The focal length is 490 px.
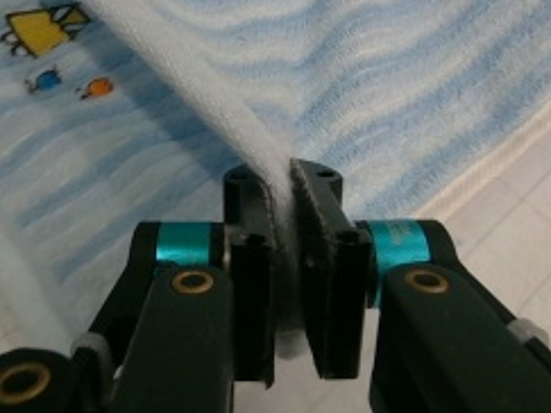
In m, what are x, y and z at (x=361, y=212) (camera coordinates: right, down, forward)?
(0.023, 0.001, 0.136)

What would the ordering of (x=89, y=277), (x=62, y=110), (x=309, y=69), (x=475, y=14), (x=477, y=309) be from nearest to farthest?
(x=477, y=309) < (x=89, y=277) < (x=62, y=110) < (x=309, y=69) < (x=475, y=14)

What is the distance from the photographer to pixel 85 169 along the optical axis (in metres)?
0.134

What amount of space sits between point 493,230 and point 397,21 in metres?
0.083

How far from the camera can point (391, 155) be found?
15.6 centimetres

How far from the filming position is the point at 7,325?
0.112 m

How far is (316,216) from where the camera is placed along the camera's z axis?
8.4 centimetres

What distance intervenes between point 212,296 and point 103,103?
103 millimetres

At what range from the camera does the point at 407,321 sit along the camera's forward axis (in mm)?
64

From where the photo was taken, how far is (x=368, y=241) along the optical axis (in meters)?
0.075

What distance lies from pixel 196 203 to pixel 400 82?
0.085m

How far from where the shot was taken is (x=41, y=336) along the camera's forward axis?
4.44 inches

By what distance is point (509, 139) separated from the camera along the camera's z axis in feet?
0.556

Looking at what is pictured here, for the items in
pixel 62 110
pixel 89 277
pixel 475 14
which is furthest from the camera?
pixel 475 14

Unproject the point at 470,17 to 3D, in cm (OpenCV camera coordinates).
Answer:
(7.3, -7.2, 19.0)

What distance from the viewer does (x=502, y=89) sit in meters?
0.177

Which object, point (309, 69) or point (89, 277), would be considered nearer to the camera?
point (89, 277)

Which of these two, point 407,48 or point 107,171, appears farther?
point 407,48

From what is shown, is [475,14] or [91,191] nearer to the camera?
[91,191]

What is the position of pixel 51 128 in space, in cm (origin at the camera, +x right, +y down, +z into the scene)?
(-6.6, -2.3, 13.8)

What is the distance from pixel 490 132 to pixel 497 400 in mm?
135

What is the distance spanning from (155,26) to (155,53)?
11 millimetres

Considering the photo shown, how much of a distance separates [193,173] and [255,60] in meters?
0.051
